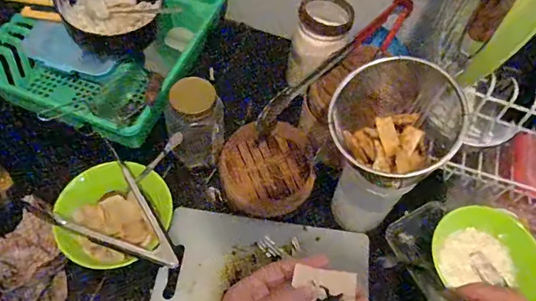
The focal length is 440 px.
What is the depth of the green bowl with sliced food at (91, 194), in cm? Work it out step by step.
Opposite edges: (53, 209), (173, 209)
True span ≈ 16.9 cm
Span in pixels = 173 - 53 = 120 px
Depth = focal length · true span / span in pixels = 440 · 16.9 / 120 = 62.0 cm
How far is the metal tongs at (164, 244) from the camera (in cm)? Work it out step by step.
Opposite edges: (22, 199), (178, 265)
True span ≈ 21.8 cm
Span in pixels = √((178 - 22)² + (265 - 199)²) = 169 px
Depth = focal length · true span / span in pixels = 440 · 21.8 / 169 = 56.8 cm
